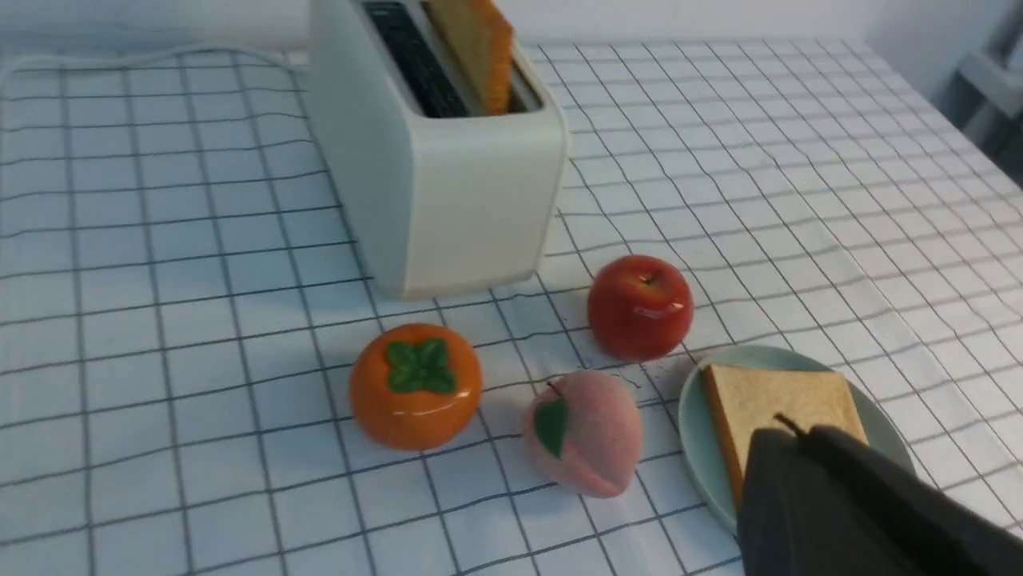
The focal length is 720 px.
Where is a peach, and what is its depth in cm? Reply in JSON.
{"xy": [584, 425], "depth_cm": 44.5}
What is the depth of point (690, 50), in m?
0.954
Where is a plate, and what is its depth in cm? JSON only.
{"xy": [754, 357], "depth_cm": 59.6}
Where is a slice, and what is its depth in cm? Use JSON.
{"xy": [751, 394], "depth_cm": 54.2}
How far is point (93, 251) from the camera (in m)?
0.520
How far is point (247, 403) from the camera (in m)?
0.471
